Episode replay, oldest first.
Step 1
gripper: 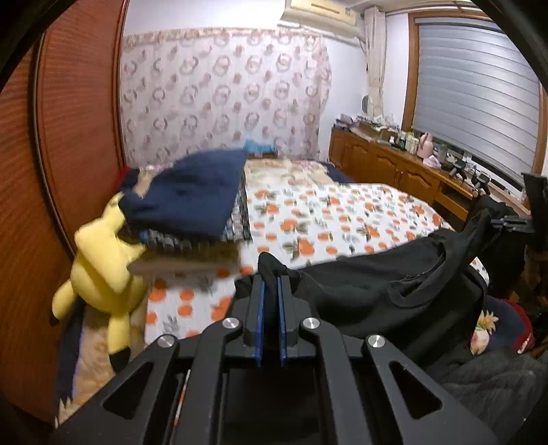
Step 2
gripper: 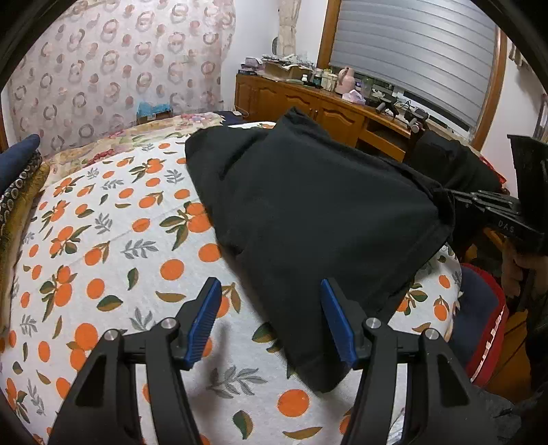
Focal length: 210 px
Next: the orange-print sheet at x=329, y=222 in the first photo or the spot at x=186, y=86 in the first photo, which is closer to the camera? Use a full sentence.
The orange-print sheet at x=329, y=222 in the first photo and the spot at x=186, y=86 in the first photo differ in depth, and the closer of them is the orange-print sheet at x=329, y=222 in the first photo.
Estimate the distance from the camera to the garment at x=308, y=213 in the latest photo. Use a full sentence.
The picture puts the garment at x=308, y=213 in the latest photo at a depth of 0.17 meters.
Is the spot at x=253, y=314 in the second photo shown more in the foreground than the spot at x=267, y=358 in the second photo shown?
Nope.
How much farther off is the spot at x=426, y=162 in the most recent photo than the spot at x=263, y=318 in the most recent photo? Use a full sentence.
Along the optical axis, the spot at x=426, y=162 in the most recent photo is offset behind the spot at x=263, y=318 in the most recent photo by 0.38 meters.
